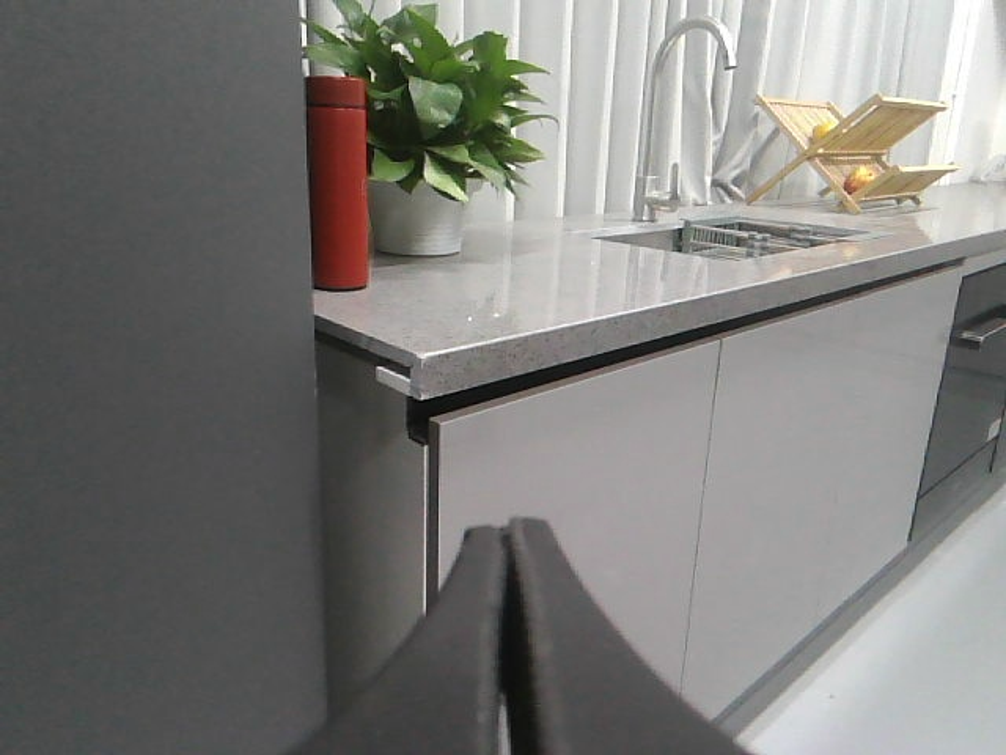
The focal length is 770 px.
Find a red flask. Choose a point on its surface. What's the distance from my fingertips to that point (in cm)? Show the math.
Where the fingertips would meet: at (513, 570), depth ≈ 11.7 cm
Red flask: at (337, 98), depth ≈ 83.8 cm
Ahead = object depth − fingertip depth = 83.8 − 11.7 = 72.1 cm
Right of the fingertips ≈ -18.7 cm
Down from the fingertips ≈ -31.6 cm
Total distance = √(ahead² + right² + down²) = √(72.1² + (-18.7)² + (-31.6)²) = 80.9 cm
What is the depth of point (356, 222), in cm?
90.6
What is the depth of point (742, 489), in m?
1.181
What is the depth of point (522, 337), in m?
0.777
